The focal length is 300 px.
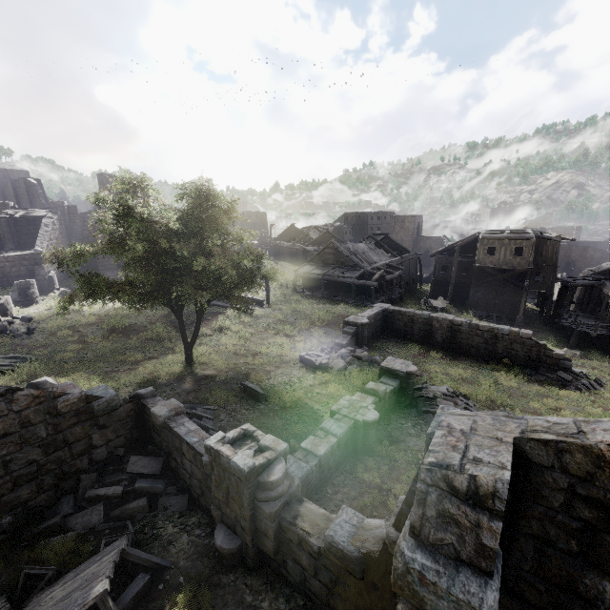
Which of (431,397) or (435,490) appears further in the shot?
(431,397)

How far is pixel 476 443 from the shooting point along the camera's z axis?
3.25 metres

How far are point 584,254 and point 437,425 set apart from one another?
7157 cm

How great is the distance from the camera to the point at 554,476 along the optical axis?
126 inches

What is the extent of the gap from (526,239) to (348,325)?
2160 centimetres

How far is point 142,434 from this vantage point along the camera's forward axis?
9.70 m

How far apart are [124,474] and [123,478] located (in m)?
0.14

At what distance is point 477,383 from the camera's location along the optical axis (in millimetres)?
16422

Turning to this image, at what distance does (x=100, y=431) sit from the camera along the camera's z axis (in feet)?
28.3

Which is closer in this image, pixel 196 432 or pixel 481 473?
pixel 481 473

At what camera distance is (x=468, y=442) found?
3.27 meters

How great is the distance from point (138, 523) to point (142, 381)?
760cm

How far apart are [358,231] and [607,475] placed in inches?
3157

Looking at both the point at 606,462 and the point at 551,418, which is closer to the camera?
the point at 606,462

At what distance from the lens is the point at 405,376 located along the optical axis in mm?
14469

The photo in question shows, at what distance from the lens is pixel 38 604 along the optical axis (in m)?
5.68

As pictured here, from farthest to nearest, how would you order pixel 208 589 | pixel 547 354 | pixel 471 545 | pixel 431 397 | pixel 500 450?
pixel 547 354, pixel 431 397, pixel 208 589, pixel 500 450, pixel 471 545

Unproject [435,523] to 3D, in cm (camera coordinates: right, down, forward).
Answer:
(126, 212, 295)

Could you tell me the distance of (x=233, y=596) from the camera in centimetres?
625

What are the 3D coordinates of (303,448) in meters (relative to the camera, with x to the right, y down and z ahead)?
(-0.04, 4.44, 9.45)

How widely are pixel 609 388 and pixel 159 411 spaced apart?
79.1 ft

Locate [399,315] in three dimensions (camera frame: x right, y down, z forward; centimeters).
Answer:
(770, 89, 2475)

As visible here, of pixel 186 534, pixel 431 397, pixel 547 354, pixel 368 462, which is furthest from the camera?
pixel 547 354
